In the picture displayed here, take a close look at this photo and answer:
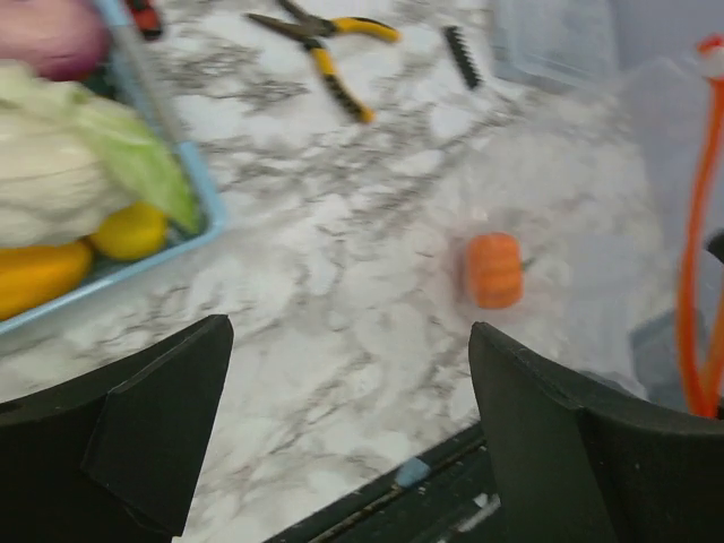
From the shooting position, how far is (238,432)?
14.37 inches

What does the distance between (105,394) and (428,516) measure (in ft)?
1.438

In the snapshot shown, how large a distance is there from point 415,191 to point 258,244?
0.183 meters

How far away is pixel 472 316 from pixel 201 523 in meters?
0.328

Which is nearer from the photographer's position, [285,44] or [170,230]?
[170,230]

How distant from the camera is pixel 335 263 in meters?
0.422

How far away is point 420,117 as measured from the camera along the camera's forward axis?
0.489m

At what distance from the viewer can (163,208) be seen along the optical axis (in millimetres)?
235

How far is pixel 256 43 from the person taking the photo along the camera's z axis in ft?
1.328

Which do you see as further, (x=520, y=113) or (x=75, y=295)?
(x=520, y=113)

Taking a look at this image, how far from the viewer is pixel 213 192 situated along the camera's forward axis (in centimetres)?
29.4

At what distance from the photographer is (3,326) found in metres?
0.232

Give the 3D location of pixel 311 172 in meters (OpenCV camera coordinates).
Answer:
(-0.051, -0.099, 0.420)

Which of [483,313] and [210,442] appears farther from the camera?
[483,313]

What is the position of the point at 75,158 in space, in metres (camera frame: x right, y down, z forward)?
(-0.134, -0.055, 0.203)

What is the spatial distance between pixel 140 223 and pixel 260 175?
130mm

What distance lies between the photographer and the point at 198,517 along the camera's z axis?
1.129 ft
